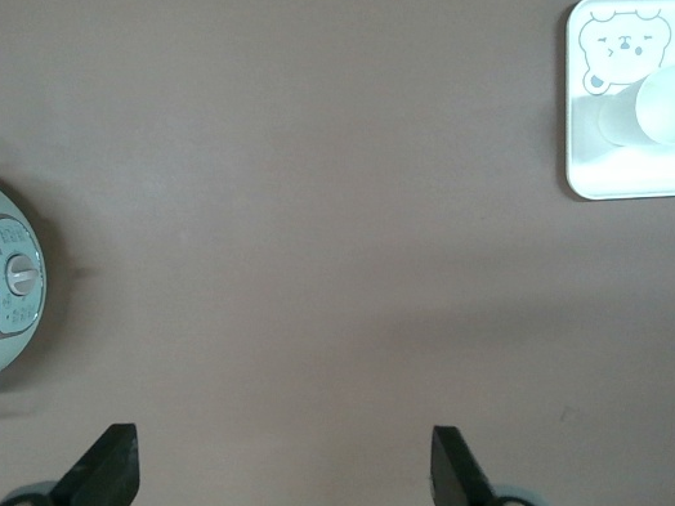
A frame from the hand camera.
Q: At what distance from the camera does the tray at 581,143 appear? I need it in cm. Roughly is fine. Digits only.
A: 58
Q: In this photo, does the point at 358,424 lie less than 40 centimeters from the point the shot was taken from?
A: Nope.
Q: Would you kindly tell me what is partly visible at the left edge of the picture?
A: A pale rounded appliance with a dial
Q: In three-dimensional space, how far apart are the point at 358,424 and the point at 323,408? I need it in cm. Roughly is fine. Digits only.
A: 5
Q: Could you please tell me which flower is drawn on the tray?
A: The drawing on the tray is actually a bear, not a flower.
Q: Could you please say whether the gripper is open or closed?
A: It is open.
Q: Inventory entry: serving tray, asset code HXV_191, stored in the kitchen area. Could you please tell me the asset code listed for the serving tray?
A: HXV_191
Q: In this picture, how far from the camera is the point at 326,487? I need it in cm. Roughly is fine. Digits only.
A: 60
